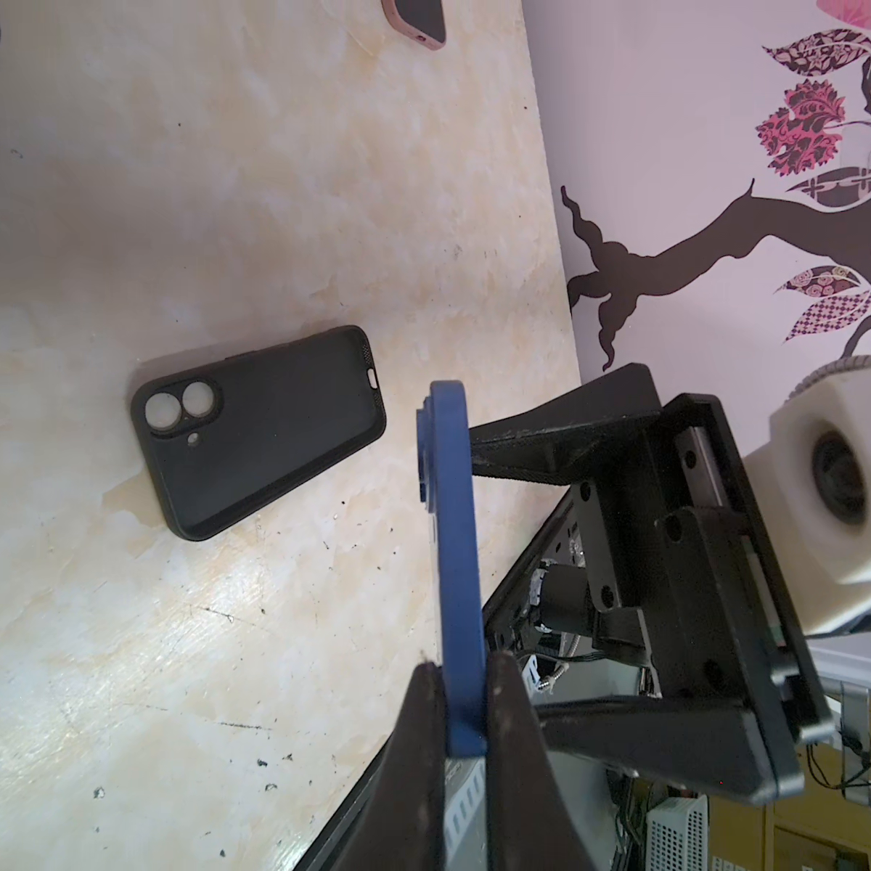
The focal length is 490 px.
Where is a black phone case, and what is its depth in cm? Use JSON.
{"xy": [294, 415], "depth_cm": 28.2}
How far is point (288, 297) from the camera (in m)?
0.287
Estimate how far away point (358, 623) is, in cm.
32.1
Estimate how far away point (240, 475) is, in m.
0.253
